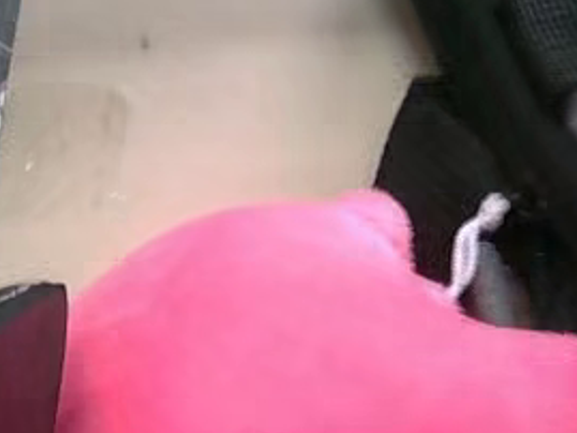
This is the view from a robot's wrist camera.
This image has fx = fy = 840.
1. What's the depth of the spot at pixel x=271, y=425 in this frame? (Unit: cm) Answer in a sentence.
The camera sees the spot at pixel x=271, y=425 at a depth of 9.5 cm.
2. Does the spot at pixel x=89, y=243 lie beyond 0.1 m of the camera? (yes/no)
Yes.
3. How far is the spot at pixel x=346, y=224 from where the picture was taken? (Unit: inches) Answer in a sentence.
Along the camera's viewing axis, the spot at pixel x=346, y=224 is 5.4 in out.
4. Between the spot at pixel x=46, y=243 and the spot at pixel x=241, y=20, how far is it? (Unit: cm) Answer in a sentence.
The vector from the spot at pixel x=241, y=20 to the spot at pixel x=46, y=243 has a length of 9.1 cm.
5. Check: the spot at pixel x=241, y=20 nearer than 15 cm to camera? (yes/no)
No.
